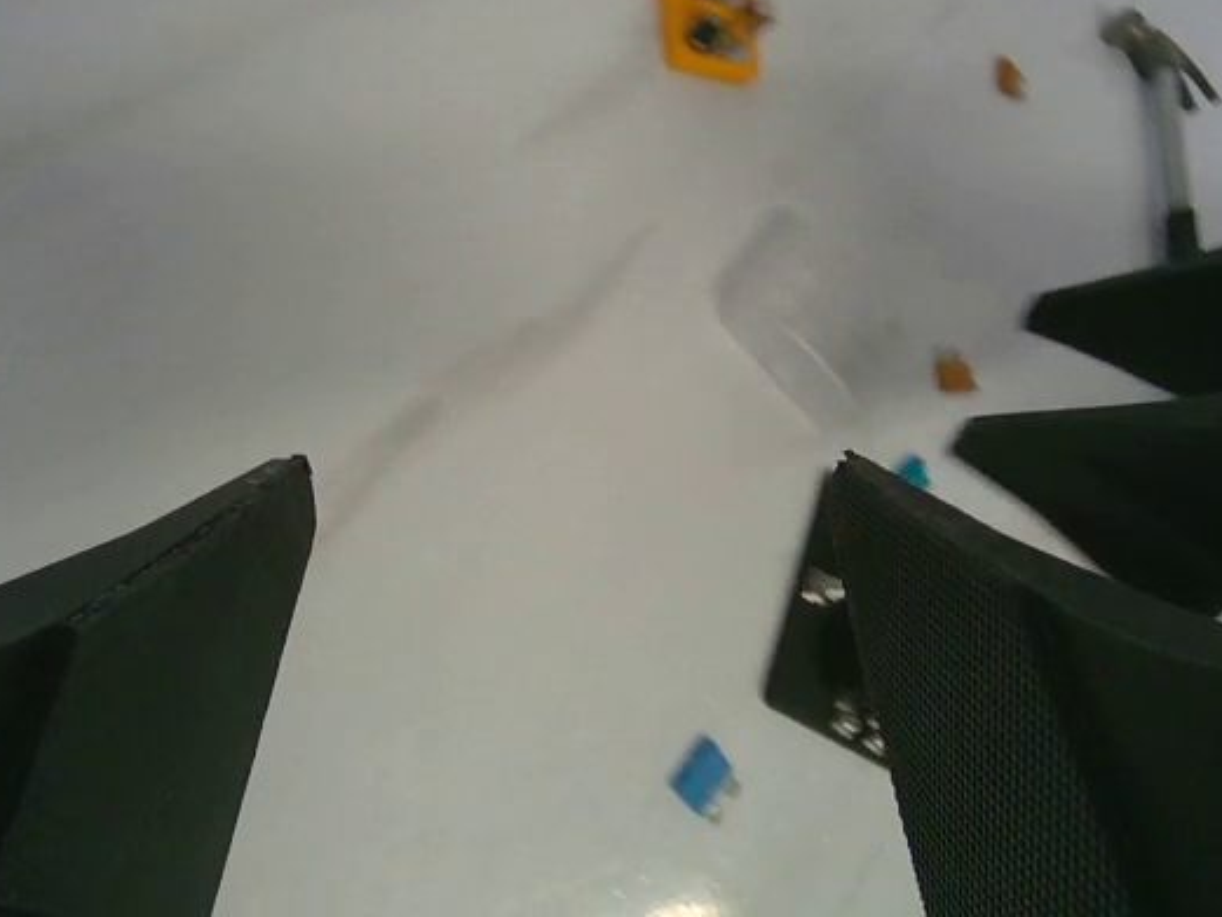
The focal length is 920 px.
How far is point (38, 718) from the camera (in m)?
0.077
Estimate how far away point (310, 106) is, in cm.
26.8
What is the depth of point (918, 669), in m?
0.113
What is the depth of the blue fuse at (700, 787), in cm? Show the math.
Physical size: about 1.9 cm
Opposite edges: (687, 806), (724, 754)
Size in pixels = sqrt((724 - 687)^2 + (806 - 754)^2) = 64 px
Depth = focal length * physical size / size in pixels = 920 * 1.9 / 64 = 27.3 cm
